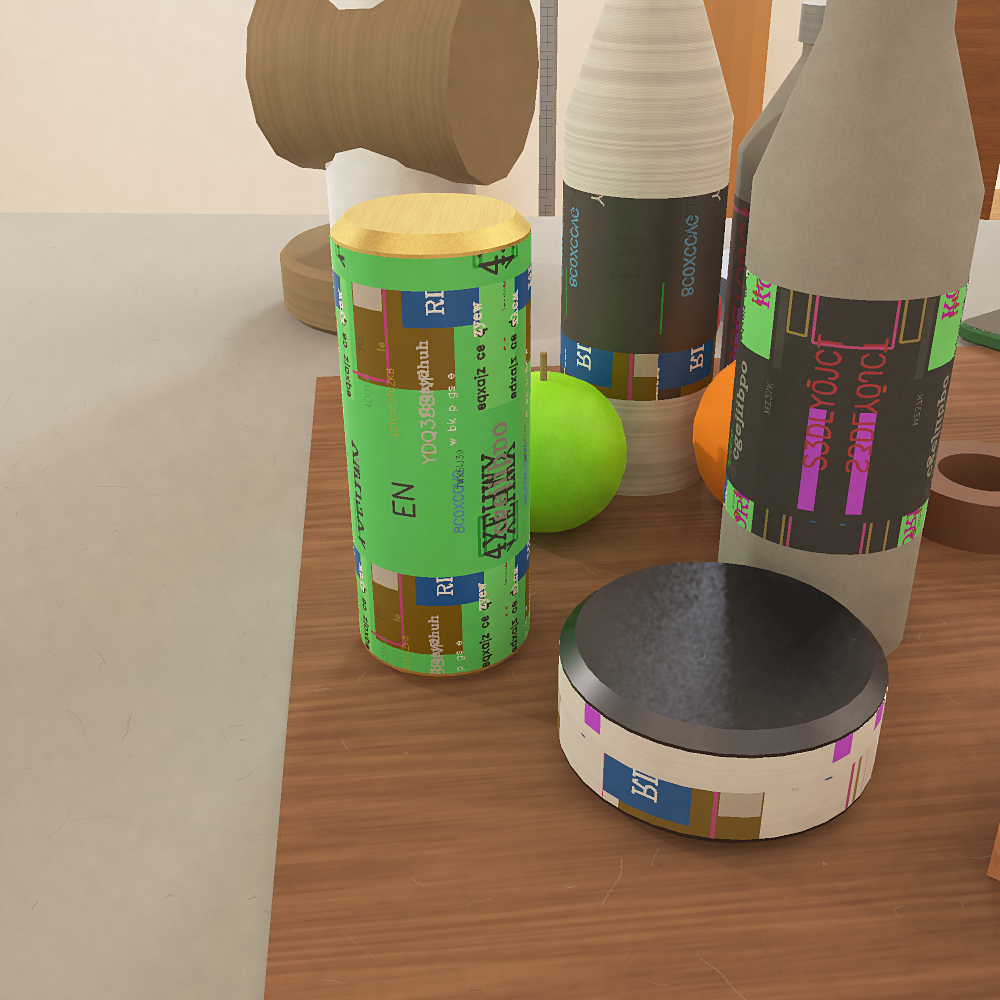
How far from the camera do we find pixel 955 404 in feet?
1.734

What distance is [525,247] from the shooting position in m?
0.299

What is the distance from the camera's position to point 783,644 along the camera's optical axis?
0.982ft

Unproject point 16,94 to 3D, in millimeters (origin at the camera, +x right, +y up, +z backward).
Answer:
(-1295, 1086, -3097)

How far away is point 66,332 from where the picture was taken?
629 millimetres

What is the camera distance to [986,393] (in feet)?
1.771

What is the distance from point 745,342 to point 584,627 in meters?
0.093

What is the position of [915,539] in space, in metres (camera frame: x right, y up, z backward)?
(0.122, -0.012, -0.340)

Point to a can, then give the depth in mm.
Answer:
(720, 701), 278 mm

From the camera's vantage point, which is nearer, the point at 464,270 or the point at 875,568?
the point at 464,270

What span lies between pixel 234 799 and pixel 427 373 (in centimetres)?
12.2

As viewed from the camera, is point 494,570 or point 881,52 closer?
point 881,52

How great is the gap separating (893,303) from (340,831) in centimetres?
19.4

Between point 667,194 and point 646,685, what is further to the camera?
point 667,194

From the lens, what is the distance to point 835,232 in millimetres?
291

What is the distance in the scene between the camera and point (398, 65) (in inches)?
21.85

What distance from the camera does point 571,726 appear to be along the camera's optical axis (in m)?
0.298

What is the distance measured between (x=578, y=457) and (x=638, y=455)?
0.056 metres
